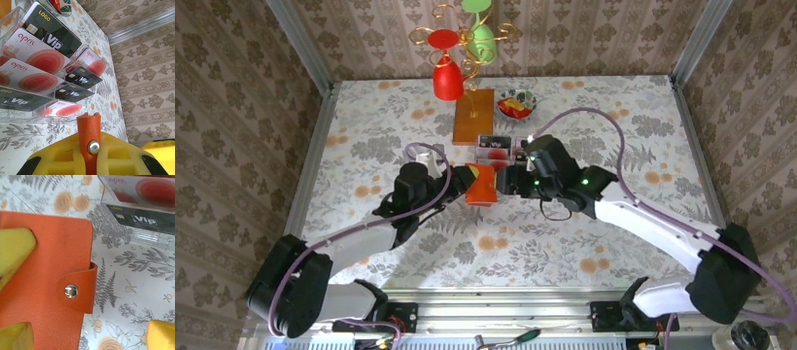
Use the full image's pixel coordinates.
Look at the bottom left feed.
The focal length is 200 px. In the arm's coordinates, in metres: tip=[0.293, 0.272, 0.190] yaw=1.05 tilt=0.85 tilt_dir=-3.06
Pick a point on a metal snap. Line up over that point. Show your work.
Metal snap: pixel (71, 291)
Where the gripper would land: (169, 311)
Offset right in the picture ≈ -0.034 m
Offset up in the picture ≈ 0.021 m
Picture right, in the arm's axes = (cos(yaw), sin(yaw)) = (cos(1.05), sin(1.05)) = (0.498, 0.867)
Picture up, in the arm's axes = (-sin(yaw), cos(yaw)) = (-0.867, 0.498)
Move = offset right * picture right + offset up * picture up = -0.034 * (0.498, 0.867) + 0.021 * (-0.867, 0.498) = (-0.035, -0.019) m
New position = tip + move = (0.293, 0.272) + (-0.035, -0.019) = (0.258, 0.253) m
Length of the move = sqrt((-0.035)^2 + (-0.019)^2) = 0.040 m
Lined up before moving (within 0.02 m)? 0.040 >= 0.02, so no
